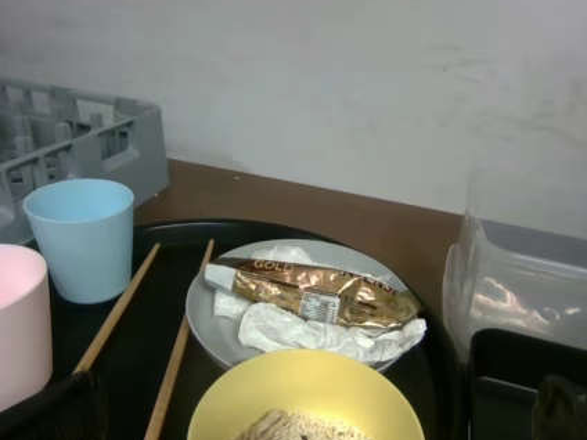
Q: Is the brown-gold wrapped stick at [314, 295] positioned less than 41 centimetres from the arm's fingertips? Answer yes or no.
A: yes
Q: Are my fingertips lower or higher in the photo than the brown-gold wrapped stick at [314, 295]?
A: lower
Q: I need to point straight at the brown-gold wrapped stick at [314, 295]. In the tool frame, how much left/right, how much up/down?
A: left: 0.3 centimetres; down: 12.3 centimetres
